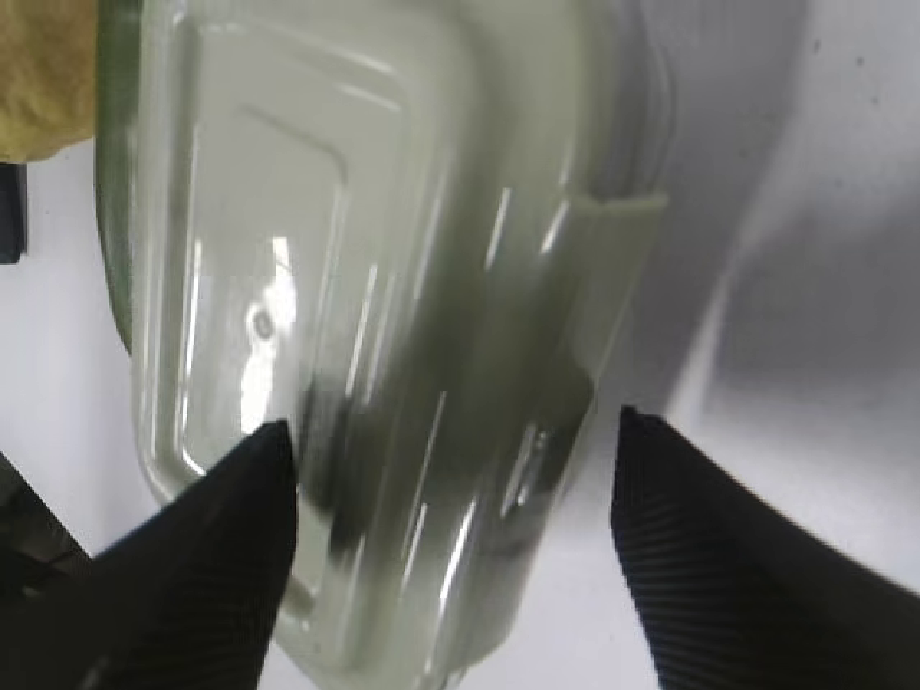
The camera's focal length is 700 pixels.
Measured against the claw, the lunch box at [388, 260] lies left.
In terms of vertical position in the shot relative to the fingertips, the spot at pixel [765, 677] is further down.
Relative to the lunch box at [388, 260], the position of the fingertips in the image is lower.
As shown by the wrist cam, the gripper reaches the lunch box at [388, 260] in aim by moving up.
